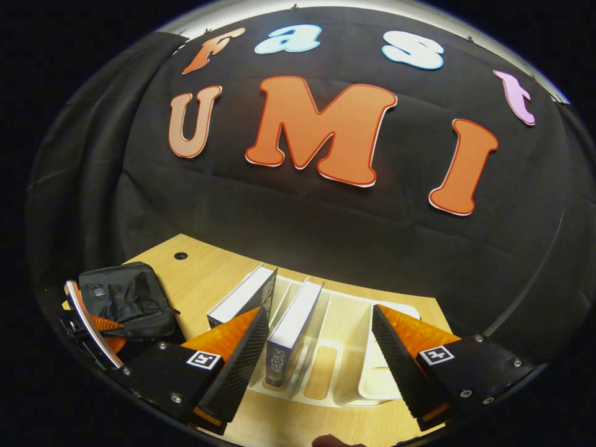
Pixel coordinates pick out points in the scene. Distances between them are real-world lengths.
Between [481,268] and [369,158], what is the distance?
1.833 feet

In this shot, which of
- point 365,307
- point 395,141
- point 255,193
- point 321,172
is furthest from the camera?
point 255,193

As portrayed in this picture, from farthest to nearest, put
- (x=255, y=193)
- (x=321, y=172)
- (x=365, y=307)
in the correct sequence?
(x=255, y=193)
(x=321, y=172)
(x=365, y=307)

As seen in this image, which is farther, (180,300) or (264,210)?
(264,210)

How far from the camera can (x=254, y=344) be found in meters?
0.102

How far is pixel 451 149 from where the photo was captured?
351 mm

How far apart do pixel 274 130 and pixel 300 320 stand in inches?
19.81

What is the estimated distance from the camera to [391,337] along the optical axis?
0.090 metres

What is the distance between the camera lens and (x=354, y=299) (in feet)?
1.083

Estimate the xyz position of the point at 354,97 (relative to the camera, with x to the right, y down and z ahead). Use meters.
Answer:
(0.129, -0.355, 0.382)

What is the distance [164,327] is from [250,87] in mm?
727

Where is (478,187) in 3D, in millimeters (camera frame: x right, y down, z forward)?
(476, -115, 358)

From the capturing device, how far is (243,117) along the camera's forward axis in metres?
0.493

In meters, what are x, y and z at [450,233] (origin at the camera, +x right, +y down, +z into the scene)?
(0.428, 0.030, 0.441)

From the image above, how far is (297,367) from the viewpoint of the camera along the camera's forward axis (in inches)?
11.85

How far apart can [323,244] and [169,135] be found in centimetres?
76.3

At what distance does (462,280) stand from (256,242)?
2.438 feet

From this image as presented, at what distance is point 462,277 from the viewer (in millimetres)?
472

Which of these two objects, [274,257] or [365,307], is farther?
[274,257]

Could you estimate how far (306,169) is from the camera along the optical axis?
0.509 m

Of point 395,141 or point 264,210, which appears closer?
point 395,141

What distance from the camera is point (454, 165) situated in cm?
36.4

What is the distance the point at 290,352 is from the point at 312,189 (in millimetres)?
445
